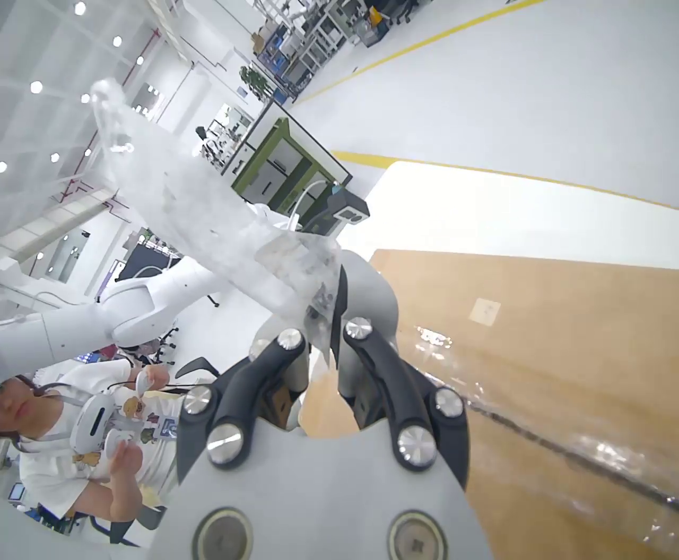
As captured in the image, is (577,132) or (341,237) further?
(577,132)

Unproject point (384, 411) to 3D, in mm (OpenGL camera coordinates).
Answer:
(15, -38, -67)

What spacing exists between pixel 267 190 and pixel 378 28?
126.05 inches

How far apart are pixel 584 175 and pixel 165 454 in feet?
5.851

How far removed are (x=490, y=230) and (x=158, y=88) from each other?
7.795m

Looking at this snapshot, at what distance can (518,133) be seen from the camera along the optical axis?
117.5 centimetres

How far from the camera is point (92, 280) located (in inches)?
200.77

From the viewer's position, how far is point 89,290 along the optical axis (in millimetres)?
5051

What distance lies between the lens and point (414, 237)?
525mm

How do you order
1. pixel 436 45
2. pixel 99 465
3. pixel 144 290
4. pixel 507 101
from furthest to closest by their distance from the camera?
pixel 436 45 → pixel 507 101 → pixel 99 465 → pixel 144 290

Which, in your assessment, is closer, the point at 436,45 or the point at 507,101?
the point at 507,101

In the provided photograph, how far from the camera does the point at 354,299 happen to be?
0.338 feet

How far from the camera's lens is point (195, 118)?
18.358ft

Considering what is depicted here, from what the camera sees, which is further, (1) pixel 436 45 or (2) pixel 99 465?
(1) pixel 436 45

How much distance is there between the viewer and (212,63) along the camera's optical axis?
559.3 cm

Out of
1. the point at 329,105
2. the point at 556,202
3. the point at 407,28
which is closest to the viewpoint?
the point at 556,202

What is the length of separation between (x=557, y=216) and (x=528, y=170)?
0.995 meters

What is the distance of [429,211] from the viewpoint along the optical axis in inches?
20.50

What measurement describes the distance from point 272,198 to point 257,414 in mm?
1990

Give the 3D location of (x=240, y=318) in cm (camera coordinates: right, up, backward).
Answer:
(-85.7, -46.3, -244.6)

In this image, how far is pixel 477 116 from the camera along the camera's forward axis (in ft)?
4.669

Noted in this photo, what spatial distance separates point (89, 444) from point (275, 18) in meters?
6.910

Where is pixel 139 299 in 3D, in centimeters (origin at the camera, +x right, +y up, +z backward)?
(-34.9, -5.2, -45.9)
